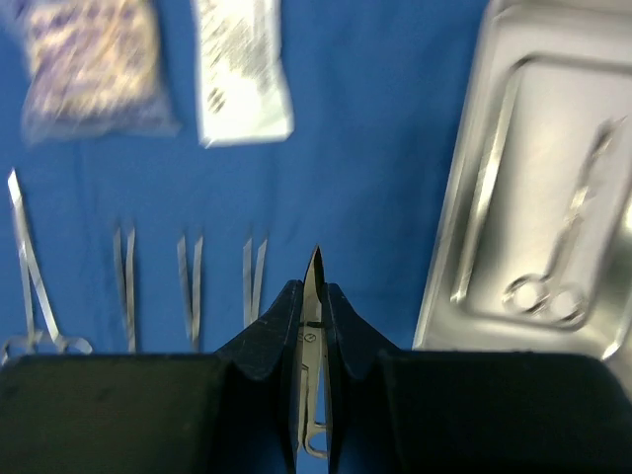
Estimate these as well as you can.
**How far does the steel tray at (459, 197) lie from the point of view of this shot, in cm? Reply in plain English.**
Looking through the camera, the steel tray at (459, 197) is about 25.3 centimetres away.

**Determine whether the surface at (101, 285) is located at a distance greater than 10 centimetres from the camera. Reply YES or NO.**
YES.

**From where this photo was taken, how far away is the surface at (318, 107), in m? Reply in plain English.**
The distance between the lens and the surface at (318, 107) is 0.247 metres.

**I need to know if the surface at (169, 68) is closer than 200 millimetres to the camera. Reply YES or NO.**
NO.

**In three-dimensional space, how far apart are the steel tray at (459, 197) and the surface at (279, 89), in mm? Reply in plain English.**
From the steel tray at (459, 197) to the surface at (279, 89) it is 135 millimetres.

